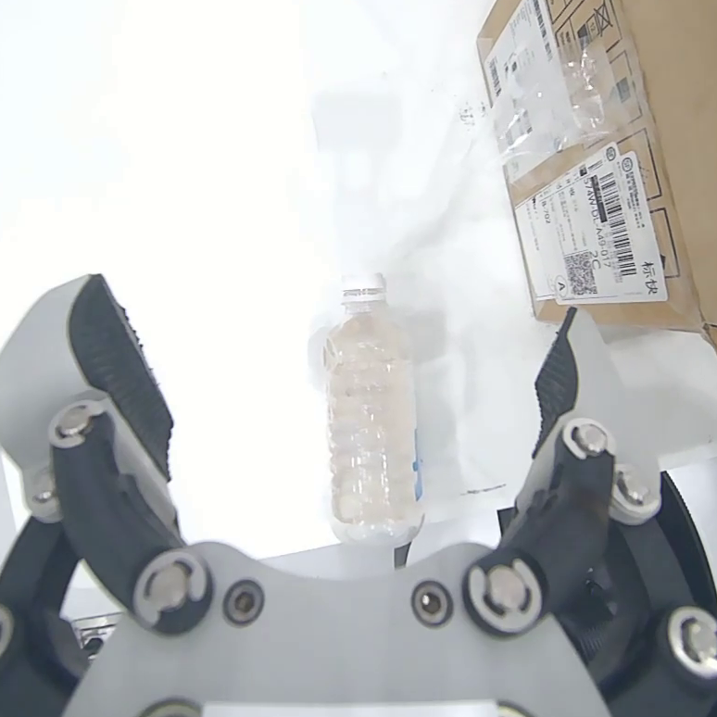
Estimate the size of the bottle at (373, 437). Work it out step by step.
Real size ≈ 17.4 cm
Edge pixels: (366, 275), (378, 543)
Size in the image = √((378 - 366)² + (543 - 275)²) = 268 px
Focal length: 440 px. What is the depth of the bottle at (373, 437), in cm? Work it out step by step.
Depth = focal length × real size / size in the image = 440 × 17.4 / 268 = 28.6 cm
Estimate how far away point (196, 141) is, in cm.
34.2
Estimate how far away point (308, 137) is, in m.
0.347
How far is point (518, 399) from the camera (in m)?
0.351
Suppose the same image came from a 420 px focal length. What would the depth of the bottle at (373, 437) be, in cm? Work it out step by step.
Depth = focal length × real size / size in the image = 420 × 17.4 / 268 = 27.3 cm
